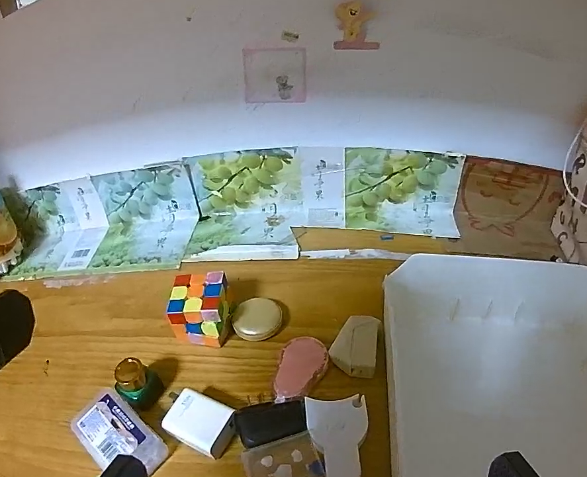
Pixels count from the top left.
(1) How far does the camera sit from the pink brush at (300,368)? Reply in plain English.
Solution: The pink brush at (300,368) lies at roughly 35.7 centimetres from the camera.
(2) What is the direct line distance between the black case at (273,425) and the pink brush at (300,368)? Reply in plain English.
Solution: The pink brush at (300,368) lies at a distance from the black case at (273,425) of about 6.2 centimetres.
(3) The empty white tray at (524,401) is how far from the gold round tin at (255,319)? Reply in plain English.
Solution: A straight line from the gold round tin at (255,319) to the empty white tray at (524,401) would be 28.0 centimetres long.
(4) Say the depth of the empty white tray at (524,401). Reply in plain English.
Solution: By my estimate, the empty white tray at (524,401) is 32.0 centimetres from the camera.
(5) Does the spot at (427,180) lie farther from the camera than the white charger at (198,422)? (Y/N)
Solution: Y.
(6) What's the straight distance from the spot at (427,180) over to the spot at (89,327)? Reply in plain English.
Solution: The distance of the spot at (427,180) from the spot at (89,327) is about 45.9 centimetres.
(7) Which one is more distant from the lens: the gold round tin at (255,319) or the black case at (273,425)? Reply in plain English.
Solution: When the gold round tin at (255,319) and the black case at (273,425) are compared by camera distance, the farther is the gold round tin.
(8) Looking at this photo, what's the depth of the green jar at (135,380)? Reply in plain English.
Solution: The green jar at (135,380) is at a depth of 34.4 centimetres.
